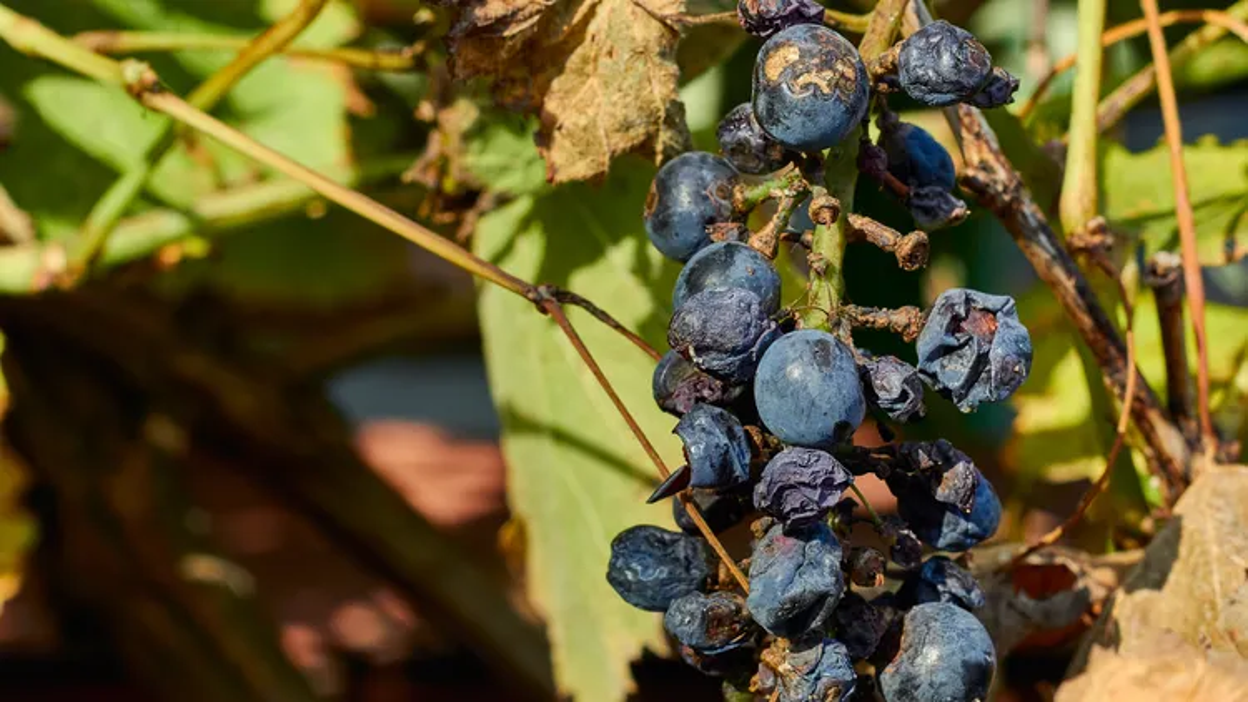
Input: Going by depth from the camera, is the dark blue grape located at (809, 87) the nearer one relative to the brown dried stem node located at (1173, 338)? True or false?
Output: True
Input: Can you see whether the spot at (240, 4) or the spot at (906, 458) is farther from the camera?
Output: The spot at (240, 4)
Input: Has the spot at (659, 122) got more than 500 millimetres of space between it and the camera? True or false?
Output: False
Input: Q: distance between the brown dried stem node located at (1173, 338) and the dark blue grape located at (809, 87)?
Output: Approximately 93 millimetres
